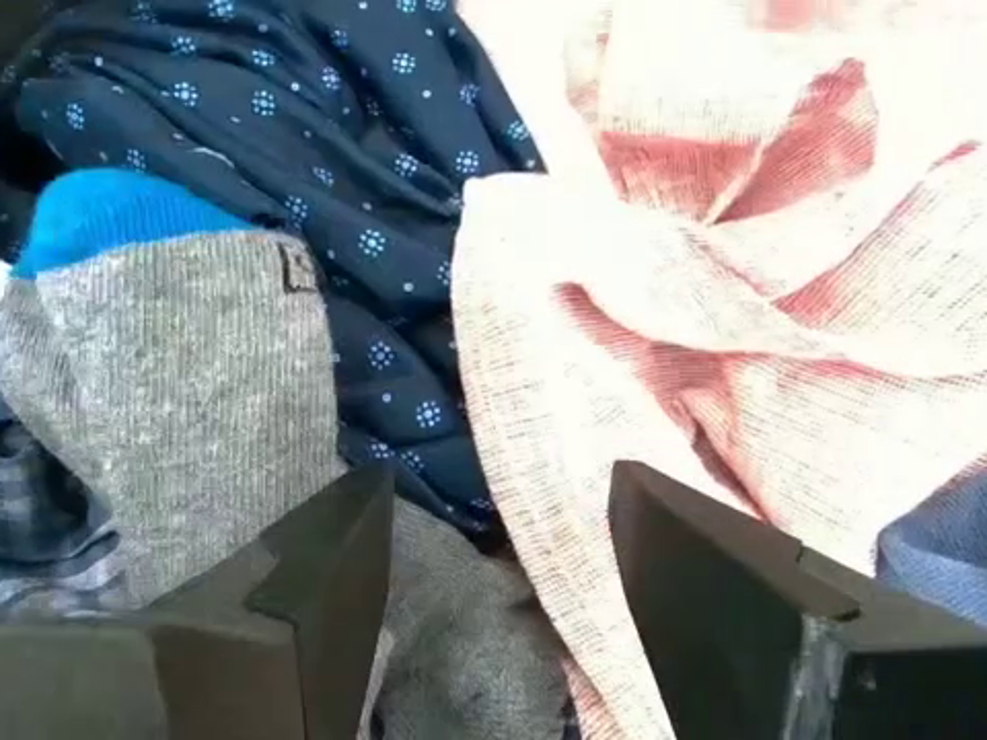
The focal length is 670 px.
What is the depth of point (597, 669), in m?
0.111
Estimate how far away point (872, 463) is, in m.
0.113
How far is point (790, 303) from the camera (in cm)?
11.8
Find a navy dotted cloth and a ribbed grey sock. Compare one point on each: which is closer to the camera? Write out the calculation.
Navy dotted cloth: pixel (297, 144), depth ≈ 13.0 cm
Ribbed grey sock: pixel (179, 391), depth ≈ 9.5 cm
Compare the depths: 9.5 < 13.0
Answer: ribbed grey sock
